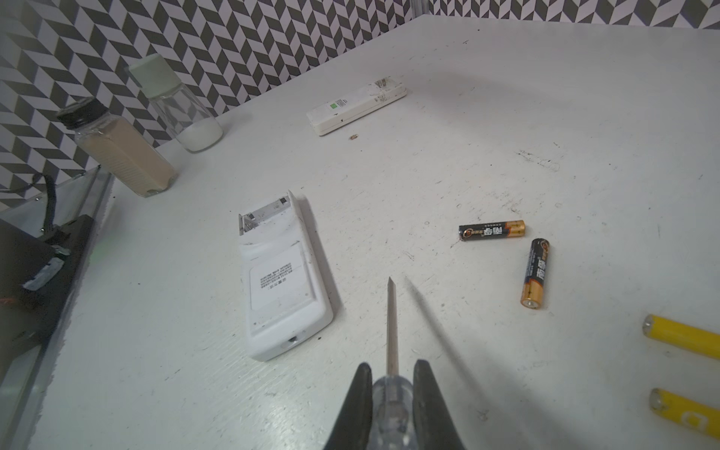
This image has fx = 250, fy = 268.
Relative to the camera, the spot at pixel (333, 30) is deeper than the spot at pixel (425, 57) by 0.13m.
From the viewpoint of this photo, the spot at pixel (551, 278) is 0.15m away.
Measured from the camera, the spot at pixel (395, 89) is 0.35m away.
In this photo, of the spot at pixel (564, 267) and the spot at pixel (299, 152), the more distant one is the spot at pixel (299, 152).
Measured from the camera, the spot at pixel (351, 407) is 0.07m away.
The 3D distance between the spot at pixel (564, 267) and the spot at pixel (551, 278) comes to 0.01m.
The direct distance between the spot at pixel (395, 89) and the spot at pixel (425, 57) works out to 0.15m.
